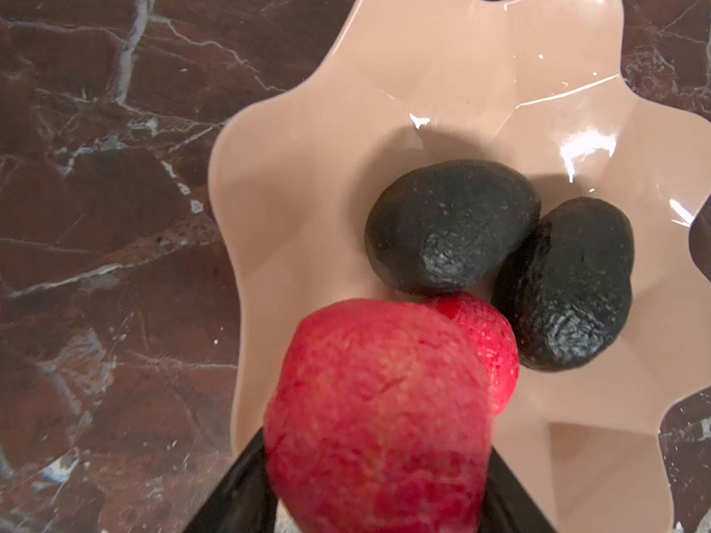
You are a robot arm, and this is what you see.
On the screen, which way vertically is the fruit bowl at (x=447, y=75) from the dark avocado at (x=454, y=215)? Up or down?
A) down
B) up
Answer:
B)
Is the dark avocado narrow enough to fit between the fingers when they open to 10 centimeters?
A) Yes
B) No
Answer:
A)
